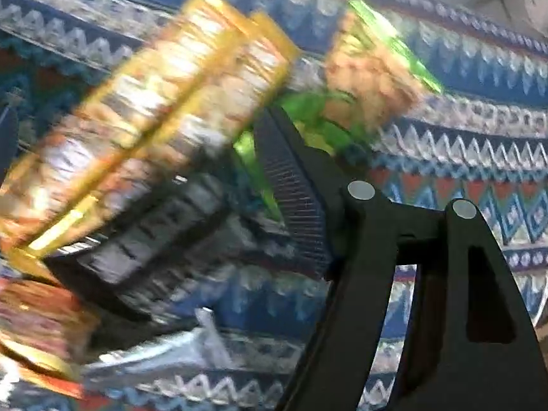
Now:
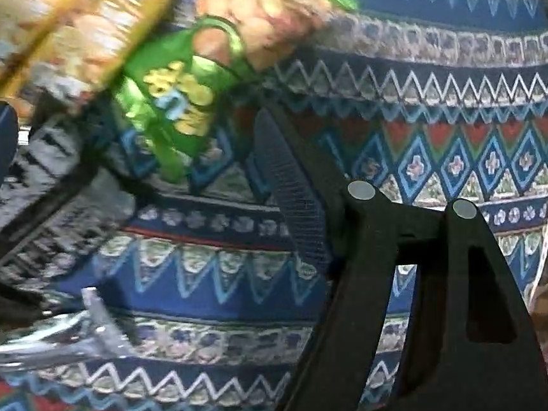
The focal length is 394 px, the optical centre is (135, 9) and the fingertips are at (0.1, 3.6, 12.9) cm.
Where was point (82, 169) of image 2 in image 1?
[223, 209]
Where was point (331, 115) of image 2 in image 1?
[398, 170]
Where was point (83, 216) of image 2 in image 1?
[215, 248]
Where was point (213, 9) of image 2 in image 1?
[341, 85]
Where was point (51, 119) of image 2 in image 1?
[205, 167]
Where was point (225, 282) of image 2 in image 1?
[305, 304]
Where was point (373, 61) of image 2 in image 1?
[432, 127]
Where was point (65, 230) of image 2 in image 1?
[198, 260]
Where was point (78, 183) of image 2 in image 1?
[217, 221]
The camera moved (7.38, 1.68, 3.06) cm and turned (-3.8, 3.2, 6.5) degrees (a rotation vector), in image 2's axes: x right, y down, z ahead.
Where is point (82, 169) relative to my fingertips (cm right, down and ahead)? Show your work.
Match in image 1: (223, 209)
Lens distortion: too large to triangulate
Depth ≈ 17.3 cm
Right of the camera ≈ -2.5 cm
Down from the camera ≈ 7.5 cm
Offset = (right, down, depth) − fingertips = (-2.5, 7.5, 17.3) − (0.1, 3.6, 12.9) = (-2.6, 3.9, 4.4) cm
Between the fingers? no
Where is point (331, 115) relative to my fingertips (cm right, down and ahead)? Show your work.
Match in image 1: (398, 170)
Lens distortion: too large to triangulate
Depth ≈ 21.7 cm
Right of the camera ≈ 12.2 cm
Down from the camera ≈ 6.6 cm
Offset = (right, down, depth) − fingertips = (12.2, 6.6, 21.7) − (0.1, 3.6, 12.9) = (12.1, 3.0, 8.8) cm
Between the fingers? no
